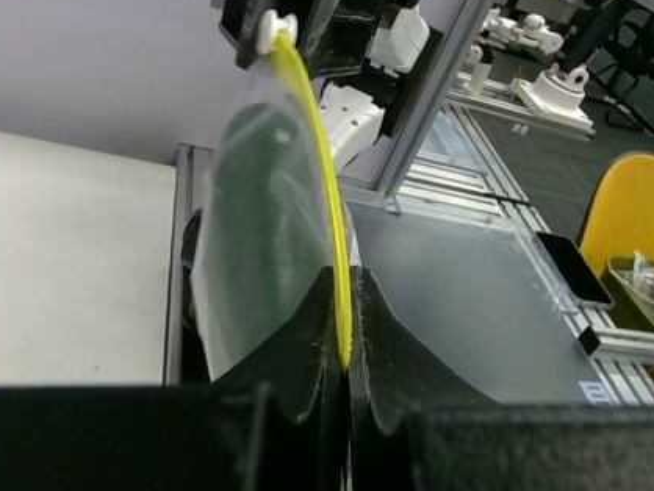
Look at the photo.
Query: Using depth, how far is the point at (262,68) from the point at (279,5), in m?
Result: 0.084 m
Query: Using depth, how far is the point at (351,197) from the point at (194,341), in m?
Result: 0.360 m
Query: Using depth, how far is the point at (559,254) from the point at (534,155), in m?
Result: 2.925 m
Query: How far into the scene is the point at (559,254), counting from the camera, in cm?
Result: 92.4 cm
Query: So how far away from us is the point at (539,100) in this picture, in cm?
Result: 136.2 cm
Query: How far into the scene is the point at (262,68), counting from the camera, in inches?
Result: 8.0 in
